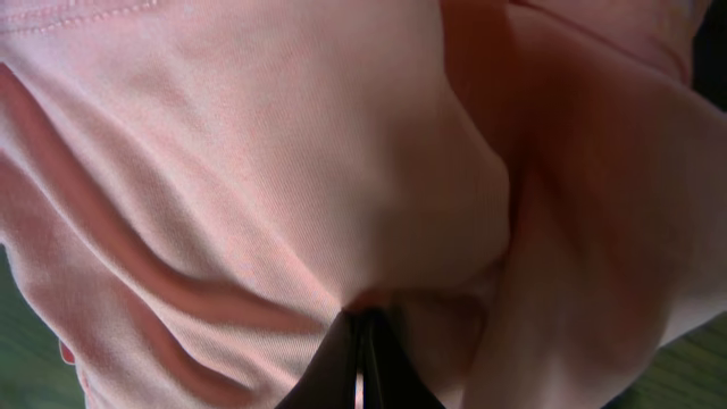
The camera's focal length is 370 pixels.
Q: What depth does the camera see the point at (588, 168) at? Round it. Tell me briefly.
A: The point at (588, 168) sits about 9 centimeters away.
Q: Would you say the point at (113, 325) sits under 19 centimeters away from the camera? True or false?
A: True.
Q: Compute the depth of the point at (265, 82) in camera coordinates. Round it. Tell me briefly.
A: Maybe 10 centimeters.
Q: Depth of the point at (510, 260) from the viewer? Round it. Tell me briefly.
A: 10 centimeters from the camera.
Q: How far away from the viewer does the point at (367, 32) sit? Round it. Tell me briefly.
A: The point at (367, 32) sits about 9 centimeters away.
